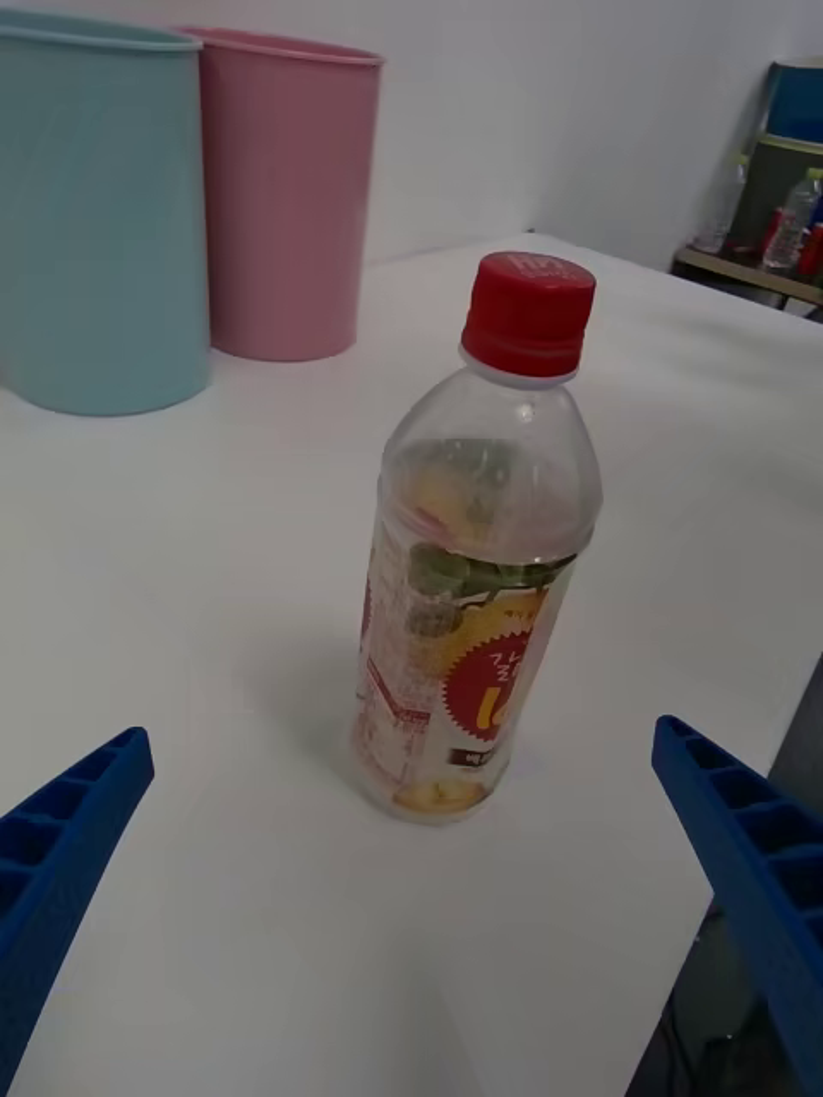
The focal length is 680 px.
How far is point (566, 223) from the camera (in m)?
1.098
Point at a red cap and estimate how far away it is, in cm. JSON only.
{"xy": [523, 314], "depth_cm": 16.1}
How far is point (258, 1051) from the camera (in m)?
0.199
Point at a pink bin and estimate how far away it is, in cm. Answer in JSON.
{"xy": [287, 149], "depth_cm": 48.0}
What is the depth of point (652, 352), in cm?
69.3
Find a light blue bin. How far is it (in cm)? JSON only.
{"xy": [103, 237], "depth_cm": 41.1}
